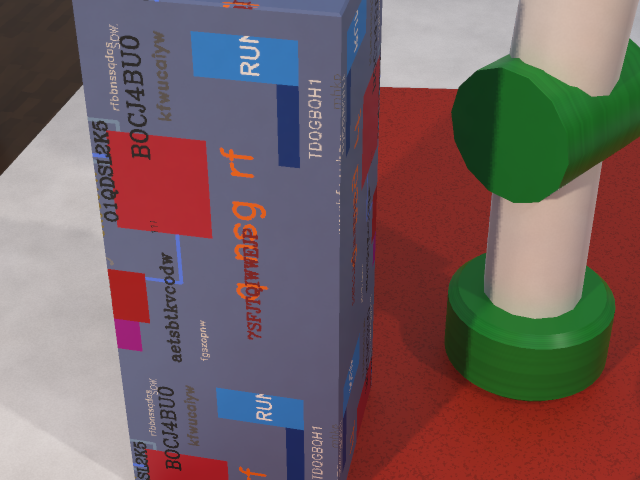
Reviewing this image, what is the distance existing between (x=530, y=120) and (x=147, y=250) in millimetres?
141

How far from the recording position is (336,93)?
33.3cm

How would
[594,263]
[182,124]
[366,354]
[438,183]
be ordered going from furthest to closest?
[438,183], [594,263], [366,354], [182,124]

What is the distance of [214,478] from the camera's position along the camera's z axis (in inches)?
17.11

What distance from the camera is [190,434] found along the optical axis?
1.391ft

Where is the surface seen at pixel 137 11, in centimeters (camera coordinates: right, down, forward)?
(-5.2, -6.5, 33.2)

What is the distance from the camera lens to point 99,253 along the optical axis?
1.880 ft

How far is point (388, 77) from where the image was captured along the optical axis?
0.727 meters

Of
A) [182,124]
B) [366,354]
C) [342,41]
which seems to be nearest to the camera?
[342,41]

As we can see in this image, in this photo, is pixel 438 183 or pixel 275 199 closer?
pixel 275 199

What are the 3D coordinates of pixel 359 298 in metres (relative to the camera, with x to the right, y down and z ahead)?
(0.014, 0.021, 0.421)

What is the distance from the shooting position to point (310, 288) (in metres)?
0.375

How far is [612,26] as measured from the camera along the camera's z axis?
39.7 centimetres

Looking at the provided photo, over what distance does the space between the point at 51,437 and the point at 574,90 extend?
0.797 ft

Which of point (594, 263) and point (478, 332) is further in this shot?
point (594, 263)

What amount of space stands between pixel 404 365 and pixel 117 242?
6.48 inches

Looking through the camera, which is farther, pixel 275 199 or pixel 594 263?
pixel 594 263

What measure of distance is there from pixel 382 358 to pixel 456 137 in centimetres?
11.2

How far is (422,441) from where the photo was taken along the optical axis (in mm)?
462

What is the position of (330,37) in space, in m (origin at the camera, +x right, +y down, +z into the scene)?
(0.003, -0.056, 0.324)

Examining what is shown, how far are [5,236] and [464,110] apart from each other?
10.39 inches

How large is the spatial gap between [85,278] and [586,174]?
0.246 m

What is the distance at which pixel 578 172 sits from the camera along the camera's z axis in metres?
0.420
